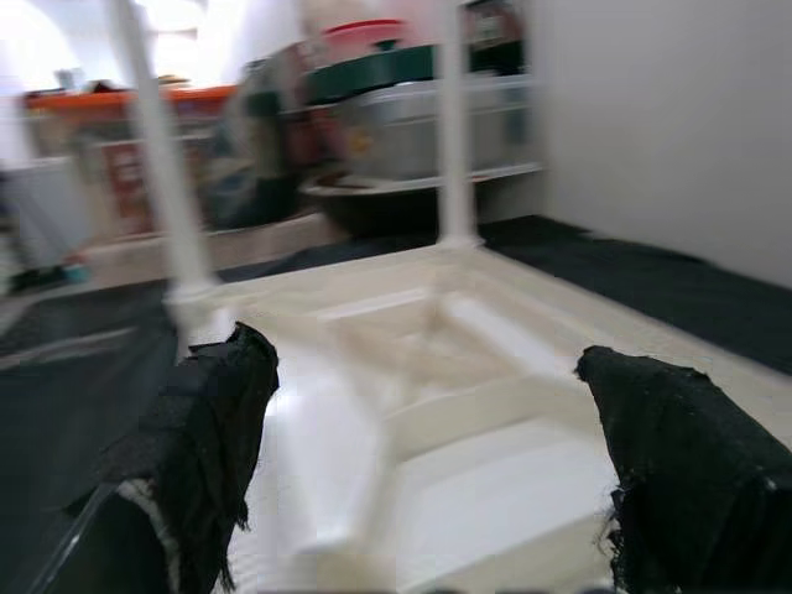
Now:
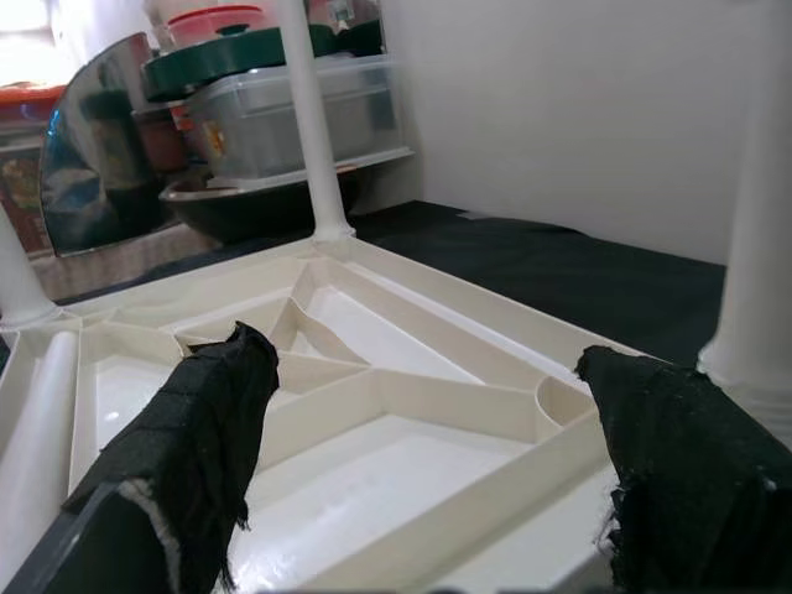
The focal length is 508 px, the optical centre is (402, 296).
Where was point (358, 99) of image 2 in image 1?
[494, 115]
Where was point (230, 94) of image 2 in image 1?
[381, 104]
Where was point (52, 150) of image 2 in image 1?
[215, 141]
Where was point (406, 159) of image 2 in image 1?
[535, 173]
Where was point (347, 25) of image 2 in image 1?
[492, 43]
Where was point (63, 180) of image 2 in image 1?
[221, 167]
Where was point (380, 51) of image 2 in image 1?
[521, 71]
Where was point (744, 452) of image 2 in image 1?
on the gripper
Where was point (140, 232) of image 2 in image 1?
[277, 219]
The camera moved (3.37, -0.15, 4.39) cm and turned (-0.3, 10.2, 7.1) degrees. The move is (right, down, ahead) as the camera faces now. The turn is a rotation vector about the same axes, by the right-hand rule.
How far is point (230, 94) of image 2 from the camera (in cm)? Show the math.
Same point in image 1: (381, 104)
Lens distortion: small
Corrected for the turn = (381, 104) rotated by (0.3, -10.2, -7.1) degrees = (264, 105)
Shift in x = 264 - 230 = 34 px
Pixels from centre = 264 - 402 = -138 px
Depth = (focal length * move right - pixels from centre * move ahead) / shift = (508 * 3.37 - (-138) * 4.39) / 34 = (1711.96 - (-605.82)) / 34 = 2317.78 / 34 = 68.2 cm
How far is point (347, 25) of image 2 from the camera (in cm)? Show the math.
Same point in image 1: (492, 43)
Lens distortion: small
Corrected for the turn = (492, 43) rotated by (0.3, -10.2, -7.1) degrees = (369, 39)
Shift in x = 369 - 347 = 22 px
Pixels from centre = 369 - 402 = -33 px
Depth = (focal length * move right - pixels from centre * move ahead) / shift = (508 * 3.37 - (-33) * 4.39) / 22 = (1711.96 - (-144.87)) / 22 = 1856.83 / 22 = 84.4 cm
